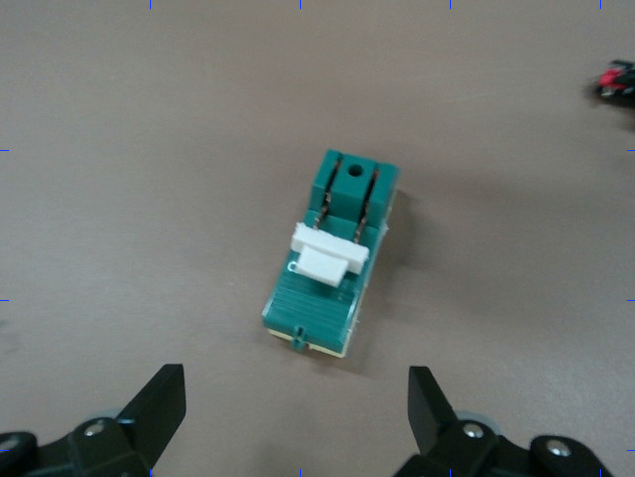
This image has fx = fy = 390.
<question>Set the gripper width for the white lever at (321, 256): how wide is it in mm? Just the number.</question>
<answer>24</answer>
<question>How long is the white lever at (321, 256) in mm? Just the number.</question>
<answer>37</answer>
